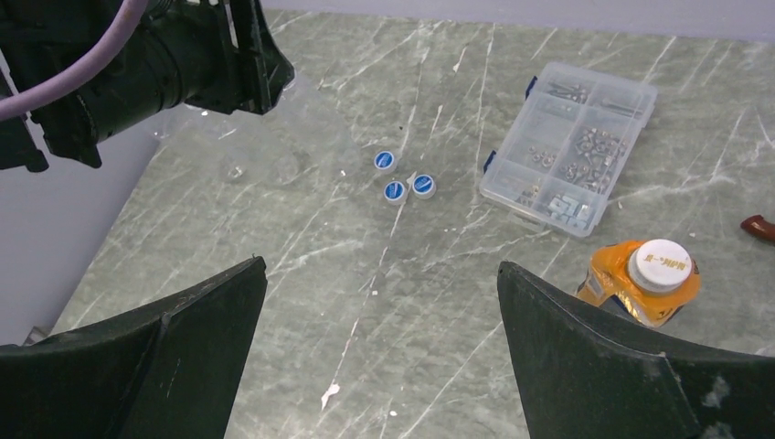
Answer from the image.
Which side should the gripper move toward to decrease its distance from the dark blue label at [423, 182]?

Right

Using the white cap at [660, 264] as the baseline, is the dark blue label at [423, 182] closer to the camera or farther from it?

Farther

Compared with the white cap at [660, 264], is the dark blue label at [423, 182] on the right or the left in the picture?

Left

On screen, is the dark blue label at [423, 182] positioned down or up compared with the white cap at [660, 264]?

Up

